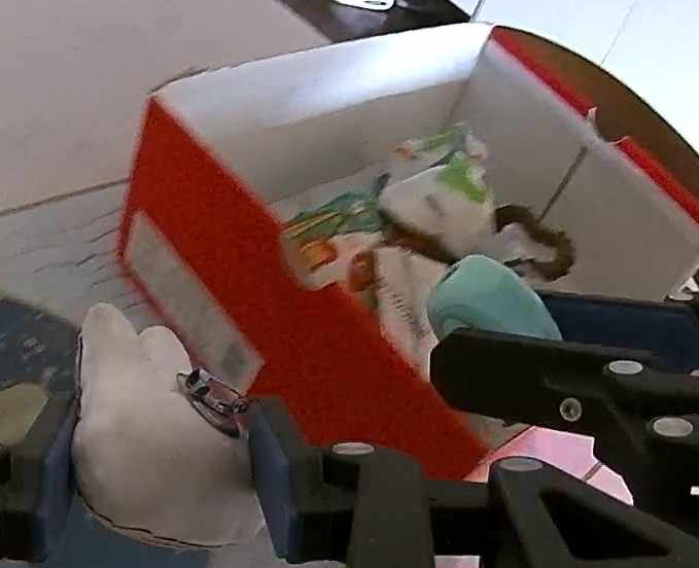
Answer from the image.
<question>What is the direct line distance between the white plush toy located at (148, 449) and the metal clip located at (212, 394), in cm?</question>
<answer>2.4 cm.</answer>
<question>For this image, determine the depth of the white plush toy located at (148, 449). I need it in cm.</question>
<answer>13.2 cm.</answer>
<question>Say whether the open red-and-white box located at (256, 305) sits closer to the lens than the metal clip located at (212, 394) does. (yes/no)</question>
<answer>No.</answer>
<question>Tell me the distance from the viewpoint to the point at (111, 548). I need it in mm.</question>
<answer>294 mm.</answer>
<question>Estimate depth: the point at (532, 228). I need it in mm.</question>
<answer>474 mm.</answer>
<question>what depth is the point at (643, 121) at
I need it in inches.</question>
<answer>28.1 in.</answer>
